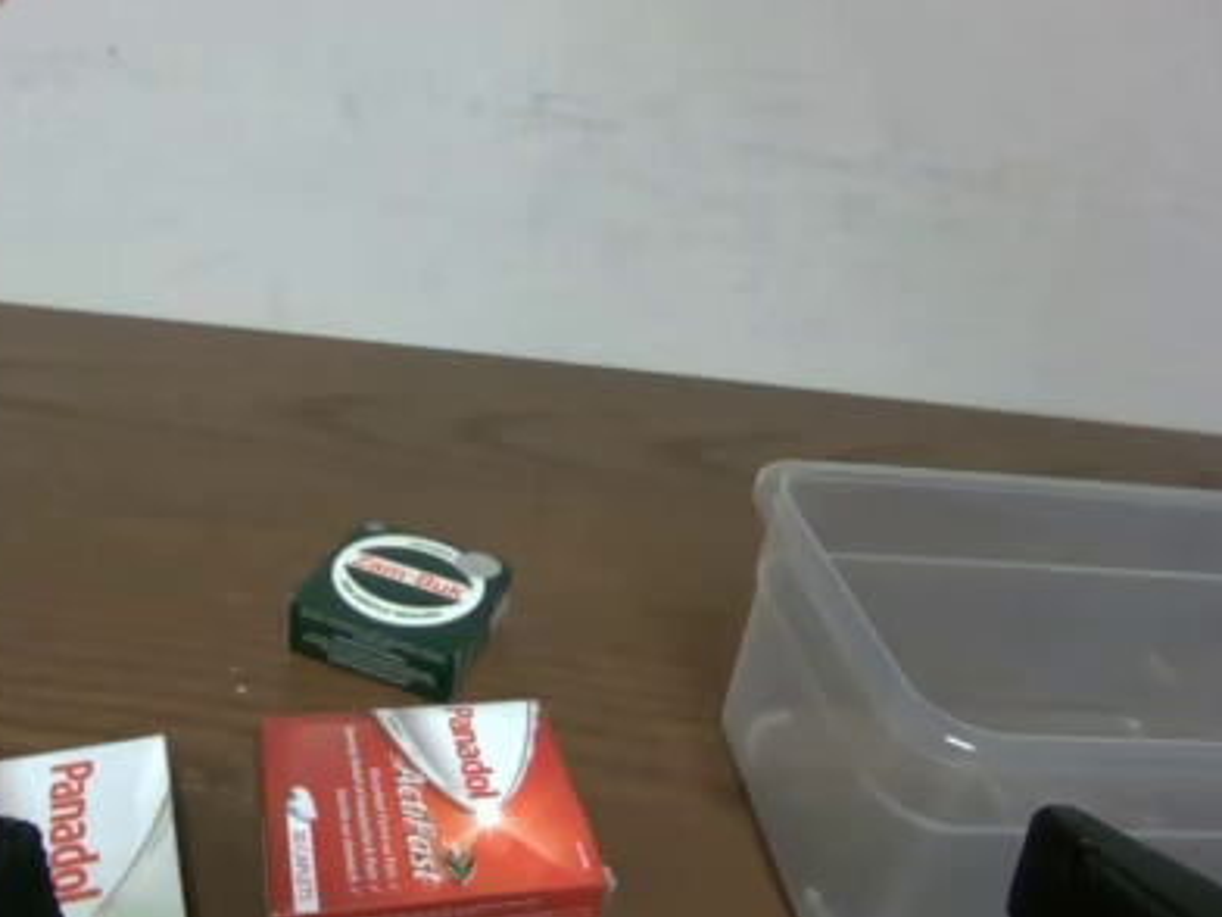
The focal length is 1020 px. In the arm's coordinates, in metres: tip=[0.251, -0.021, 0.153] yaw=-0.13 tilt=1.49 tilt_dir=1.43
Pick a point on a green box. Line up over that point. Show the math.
Green box: at (400, 603)
Spot straight below the gripper: below the picture
Gap right in the picture ≈ -0.016 m
Gap up in the picture ≈ 0.227 m
Picture right, in the arm's axes = (cos(yaw), sin(yaw)) = (cos(-0.13), sin(-0.13)) = (0.992, -0.130)
Picture up, in the arm's axes = (-sin(yaw), cos(yaw)) = (0.130, 0.992)
Move = gap right × picture right + gap up × picture up = -0.016 × (0.992, -0.130) + 0.227 × (0.130, 0.992) = (0.014, 0.227) m
Goal = tip + move = (0.251, -0.021) + (0.014, 0.227) = (0.265, 0.206) m
Length of the move = √(0.014² + 0.227²) = 0.227 m
Lined up already (within 0.02 m)? 0.227 ≥ 0.02, so no
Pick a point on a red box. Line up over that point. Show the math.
Red box: at (434, 868)
Spot straight below the gripper: below the picture
Gap right in the picture ≈ 0.004 m
Gap up in the picture ≈ 0.111 m
Picture right, in the arm's axes = (cos(yaw), sin(yaw)) = (cos(-0.13), sin(-0.13)) = (0.992, -0.130)
Picture up, in the arm's axes = (-sin(yaw), cos(yaw)) = (0.130, 0.992)
Move = gap right × picture right + gap up × picture up = 0.004 × (0.992, -0.130) + 0.111 × (0.130, 0.992) = (0.018, 0.110) m
Goal = tip + move = (0.251, -0.021) + (0.018, 0.110) = (0.269, 0.089) m
Length of the move = √(0.018² + 0.110²) = 0.111 m
Lined up already (within 0.02 m)? 0.111 ≥ 0.02, so no
